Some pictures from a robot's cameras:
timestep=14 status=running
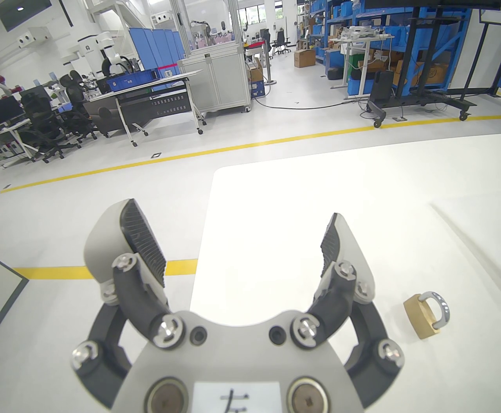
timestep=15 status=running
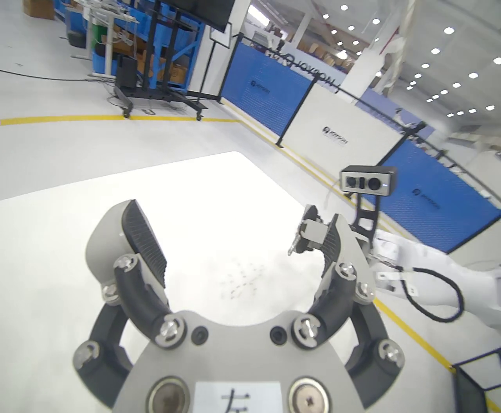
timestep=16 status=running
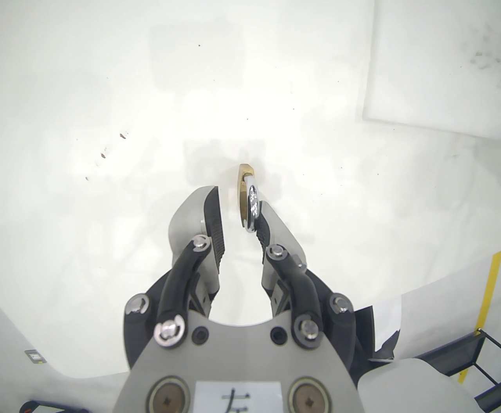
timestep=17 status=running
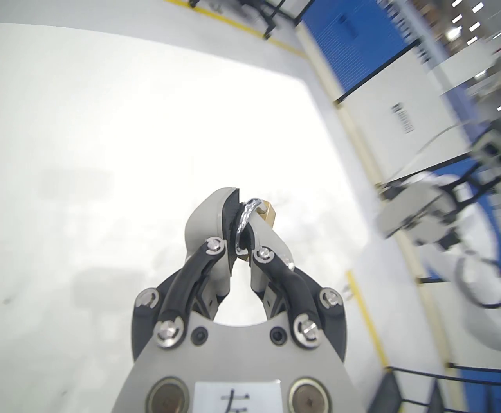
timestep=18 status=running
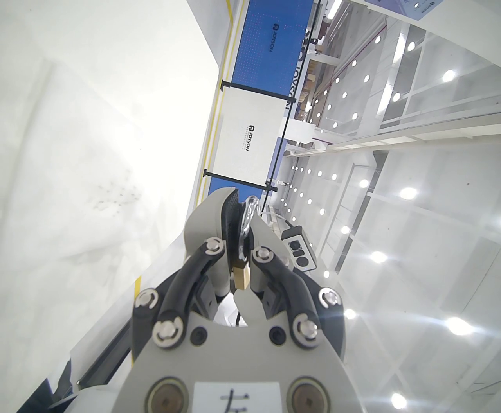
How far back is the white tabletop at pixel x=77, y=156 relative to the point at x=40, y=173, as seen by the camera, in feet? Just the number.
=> 0.1
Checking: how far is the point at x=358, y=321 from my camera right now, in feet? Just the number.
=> 19.0
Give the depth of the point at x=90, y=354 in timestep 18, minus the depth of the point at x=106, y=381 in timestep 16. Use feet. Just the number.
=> 1.0
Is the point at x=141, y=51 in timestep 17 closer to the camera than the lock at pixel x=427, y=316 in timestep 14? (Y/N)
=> N.
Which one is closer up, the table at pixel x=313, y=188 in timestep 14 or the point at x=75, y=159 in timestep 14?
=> table at pixel x=313, y=188 in timestep 14
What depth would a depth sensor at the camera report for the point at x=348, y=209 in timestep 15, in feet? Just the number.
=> 8.7
